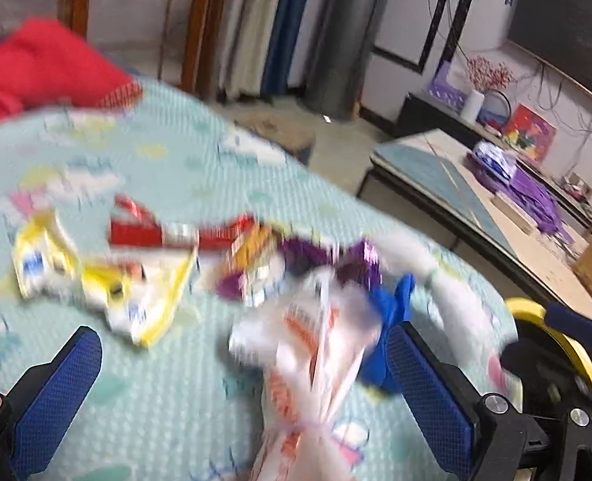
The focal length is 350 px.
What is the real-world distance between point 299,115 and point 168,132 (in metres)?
1.968

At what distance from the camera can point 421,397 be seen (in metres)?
0.088

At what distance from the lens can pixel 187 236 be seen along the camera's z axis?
0.238 metres

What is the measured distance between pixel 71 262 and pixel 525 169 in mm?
1997

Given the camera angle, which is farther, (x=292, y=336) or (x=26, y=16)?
(x=26, y=16)

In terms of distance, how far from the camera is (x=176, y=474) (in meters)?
0.129

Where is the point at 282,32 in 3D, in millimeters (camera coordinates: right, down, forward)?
(-41, -1245, 1840)

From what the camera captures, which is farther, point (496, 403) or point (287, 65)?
point (287, 65)

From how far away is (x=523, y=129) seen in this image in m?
1.756

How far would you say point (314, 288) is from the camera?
0.181 metres

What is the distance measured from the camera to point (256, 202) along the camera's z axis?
1.047 ft

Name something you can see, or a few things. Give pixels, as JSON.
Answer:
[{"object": "dark television", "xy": [591, 45]}]

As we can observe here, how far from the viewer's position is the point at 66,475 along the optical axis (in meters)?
0.106

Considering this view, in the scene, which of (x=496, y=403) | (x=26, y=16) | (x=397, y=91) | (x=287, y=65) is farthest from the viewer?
(x=397, y=91)

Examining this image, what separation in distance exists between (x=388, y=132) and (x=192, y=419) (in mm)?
2558

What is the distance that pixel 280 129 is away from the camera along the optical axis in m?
1.327

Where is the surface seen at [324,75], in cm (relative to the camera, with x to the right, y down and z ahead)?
(22.0, -110.1, 218.2)

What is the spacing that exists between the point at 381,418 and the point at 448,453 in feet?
0.419
